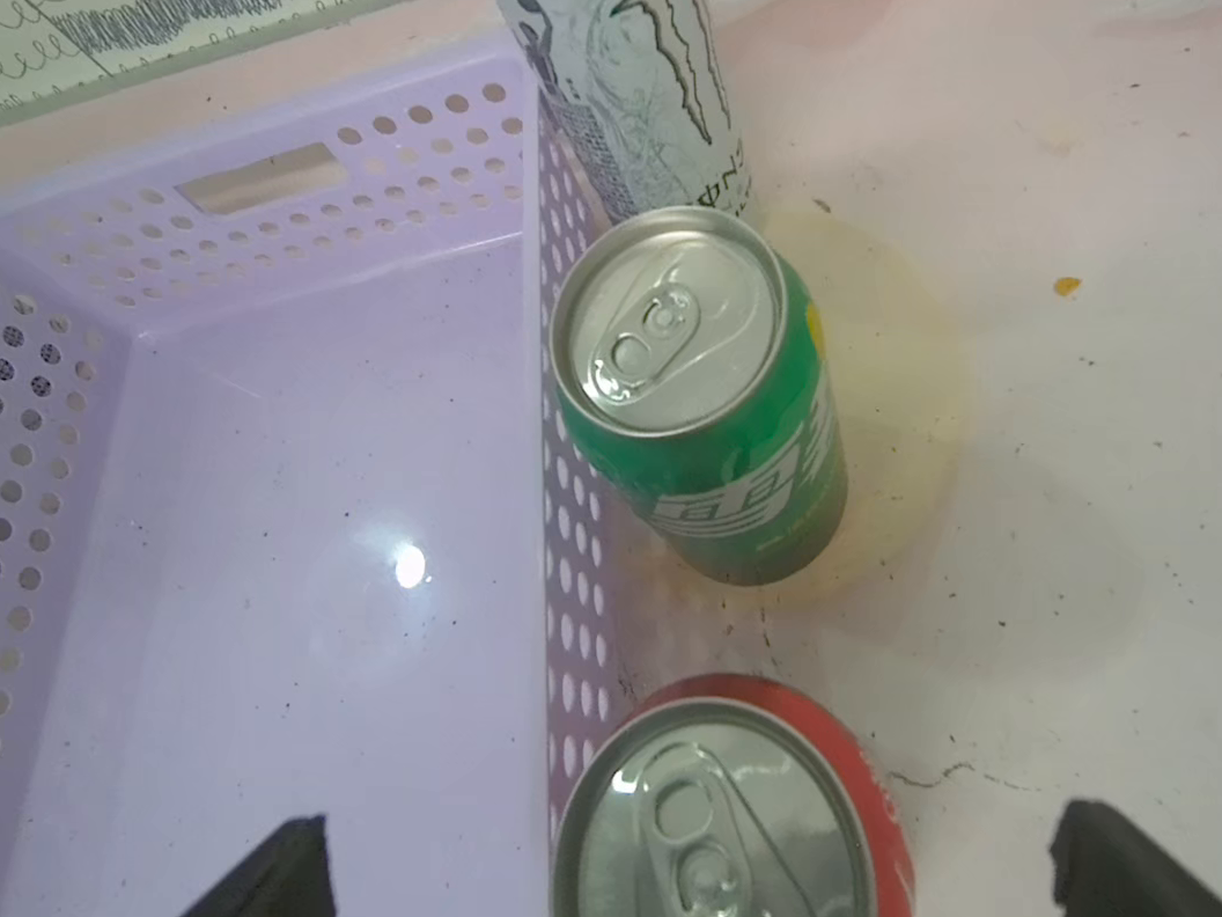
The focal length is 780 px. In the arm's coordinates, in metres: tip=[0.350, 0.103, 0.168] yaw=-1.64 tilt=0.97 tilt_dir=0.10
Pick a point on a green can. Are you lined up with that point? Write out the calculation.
Green can: pixel (696, 395)
Going straight down, the gripper lands at: (747, 854)
Offset right in the picture ≈ -0.009 m
Offset up in the picture ≈ 0.080 m
Picture right, in the arm's axes = (cos(yaw), sin(yaw)) = (cos(-1.64), sin(-1.64)) = (-0.069, -0.998)
Picture up, in the arm's axes = (-sin(yaw), cos(yaw)) = (0.998, -0.069)
Move = offset right · picture right + offset up · picture up = -0.009 · (-0.069, -0.998) + 0.080 · (0.998, -0.069) = (0.080, 0.003) m
Target = tip + move = (0.350, 0.103) + (0.080, 0.003) = (0.430, 0.106) m
Length of the move = √(0.080² + 0.003²) = 0.080 m
Lined up (within 0.02 m)? 0.080 ≥ 0.02, so no
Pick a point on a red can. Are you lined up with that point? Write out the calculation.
Red can: pixel (718, 897)
Going straight down, the gripper lands at: (747, 854)
Offset right in the picture ≈ -0.006 m
Offset up in the picture ≈ -0.005 m
Picture right, in the arm's axes = (cos(yaw), sin(yaw)) = (cos(-1.64), sin(-1.64)) = (-0.069, -0.998)
Picture up, in the arm's axes = (-sin(yaw), cos(yaw)) = (0.998, -0.069)
Move = offset right · picture right + offset up · picture up = -0.006 · (-0.069, -0.998) + (-0.005) · (0.998, -0.069) = (-0.005, 0.006) m
Target = tip + move = (0.350, 0.103) + (-0.005, 0.006) = (0.345, 0.109) m
Length of the move = √((-0.005)² + 0.006²) = 0.008 m
Lined up (within 0.02 m)? 0.008 < 0.02, so yes
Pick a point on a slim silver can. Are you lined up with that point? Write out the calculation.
Slim silver can: pixel (608, 6)
Going straight down, the gripper lands at: (747, 854)
Offset right in the picture ≈ -0.028 m
Offset up in the picture ≈ 0.179 m
Picture right, in the arm's axes = (cos(yaw), sin(yaw)) = (cos(-1.64), sin(-1.64)) = (-0.069, -0.998)
Picture up, in the arm's axes = (-sin(yaw), cos(yaw)) = (0.998, -0.069)
Move = offset right · picture right + offset up · picture up = -0.028 · (-0.069, -0.998) + 0.179 · (0.998, -0.069) = (0.181, 0.016) m
Target = tip + move = (0.350, 0.103) + (0.181, 0.016) = (0.531, 0.119) m
Length of the move = √(0.181² + 0.016²) = 0.182 m
Lined up (within 0.02 m)? 0.182 ≥ 0.02, so no
